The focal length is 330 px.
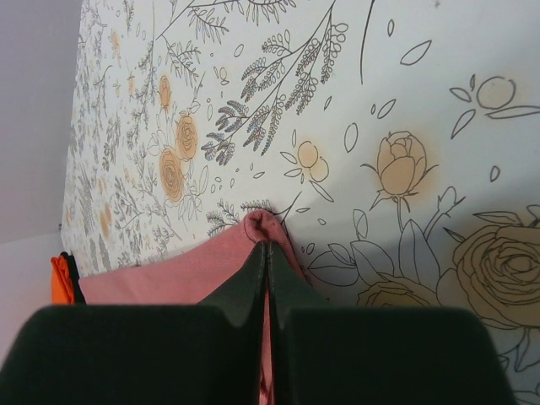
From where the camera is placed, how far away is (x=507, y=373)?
85mm

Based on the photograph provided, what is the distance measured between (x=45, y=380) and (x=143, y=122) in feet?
0.838

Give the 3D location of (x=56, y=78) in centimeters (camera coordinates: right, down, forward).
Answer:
(-29.5, -17.7, 45.2)

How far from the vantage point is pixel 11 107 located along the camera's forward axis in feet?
1.544

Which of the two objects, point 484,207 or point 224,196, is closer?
point 484,207

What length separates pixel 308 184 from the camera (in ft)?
0.425

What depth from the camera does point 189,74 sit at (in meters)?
0.188

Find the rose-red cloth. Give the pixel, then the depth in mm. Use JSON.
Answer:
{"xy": [170, 273], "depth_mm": 259}

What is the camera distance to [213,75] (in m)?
0.168

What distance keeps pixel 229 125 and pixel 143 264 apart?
21.8 centimetres

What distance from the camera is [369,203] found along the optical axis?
0.358 ft

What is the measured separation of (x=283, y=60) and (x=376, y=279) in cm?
8.8

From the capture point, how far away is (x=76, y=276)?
29.78 inches

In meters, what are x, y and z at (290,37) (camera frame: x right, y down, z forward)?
(0.008, -0.063, 0.123)

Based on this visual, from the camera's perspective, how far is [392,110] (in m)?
0.097

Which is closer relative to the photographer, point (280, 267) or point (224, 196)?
point (280, 267)

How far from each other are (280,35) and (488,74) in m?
0.077

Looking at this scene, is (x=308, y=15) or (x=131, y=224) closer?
(x=308, y=15)
